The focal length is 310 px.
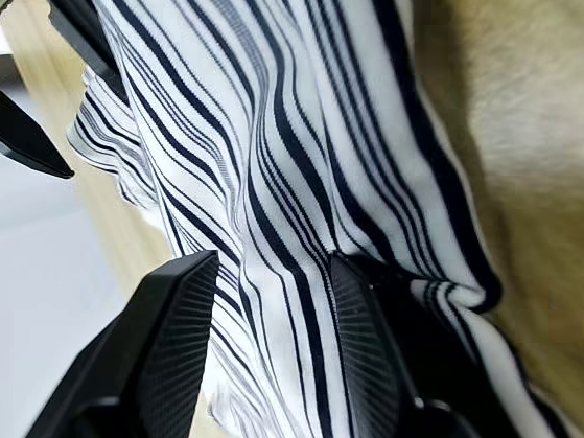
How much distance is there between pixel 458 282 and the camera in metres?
0.070

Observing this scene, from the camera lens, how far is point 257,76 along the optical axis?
0.093m

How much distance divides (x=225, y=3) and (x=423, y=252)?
0.274 feet

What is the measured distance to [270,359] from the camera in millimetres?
126

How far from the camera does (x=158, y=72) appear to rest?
122 millimetres

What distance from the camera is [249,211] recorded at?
0.110 metres

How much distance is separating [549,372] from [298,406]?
0.088 m

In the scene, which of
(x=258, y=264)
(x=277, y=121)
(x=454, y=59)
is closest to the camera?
(x=454, y=59)

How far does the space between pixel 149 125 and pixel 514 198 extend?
140 millimetres

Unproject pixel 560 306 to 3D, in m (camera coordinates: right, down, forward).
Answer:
(0.056, 0.018, 0.066)

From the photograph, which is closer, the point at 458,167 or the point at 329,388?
the point at 458,167

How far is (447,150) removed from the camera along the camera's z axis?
0.065 m

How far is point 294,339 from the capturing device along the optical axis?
11.2 cm

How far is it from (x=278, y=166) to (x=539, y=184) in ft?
0.202

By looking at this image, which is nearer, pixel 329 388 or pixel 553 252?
pixel 553 252

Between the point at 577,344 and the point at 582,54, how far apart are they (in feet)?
0.180

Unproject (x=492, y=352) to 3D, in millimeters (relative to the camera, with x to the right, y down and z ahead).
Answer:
(41, 27, 63)

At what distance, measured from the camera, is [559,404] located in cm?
6.3

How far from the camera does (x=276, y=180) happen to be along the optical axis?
0.321 feet

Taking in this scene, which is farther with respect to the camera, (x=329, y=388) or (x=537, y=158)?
(x=329, y=388)

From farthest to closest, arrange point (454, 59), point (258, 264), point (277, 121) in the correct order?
1. point (258, 264)
2. point (277, 121)
3. point (454, 59)

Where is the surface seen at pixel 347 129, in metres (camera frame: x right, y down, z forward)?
(0.012, -0.020, 0.074)
